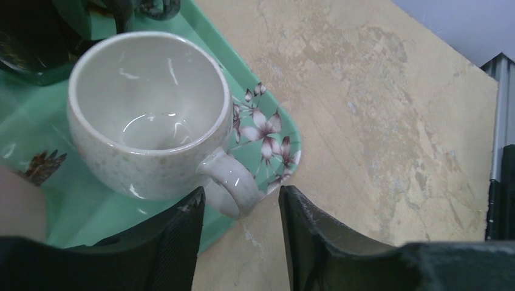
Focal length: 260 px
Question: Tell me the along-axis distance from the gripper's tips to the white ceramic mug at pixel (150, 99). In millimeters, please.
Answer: 70

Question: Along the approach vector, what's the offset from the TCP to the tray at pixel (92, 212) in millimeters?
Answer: 7

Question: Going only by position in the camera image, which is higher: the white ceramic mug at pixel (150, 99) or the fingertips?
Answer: the white ceramic mug at pixel (150, 99)

